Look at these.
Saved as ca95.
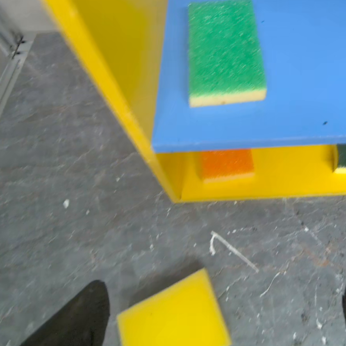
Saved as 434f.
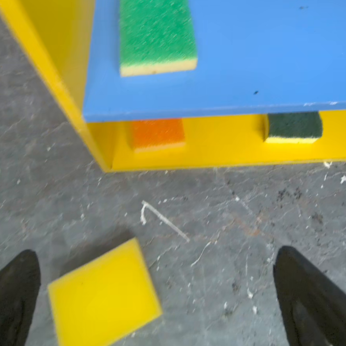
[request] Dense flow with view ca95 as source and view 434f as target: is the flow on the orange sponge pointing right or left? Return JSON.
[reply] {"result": "left"}
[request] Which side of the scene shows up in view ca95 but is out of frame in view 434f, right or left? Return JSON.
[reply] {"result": "left"}
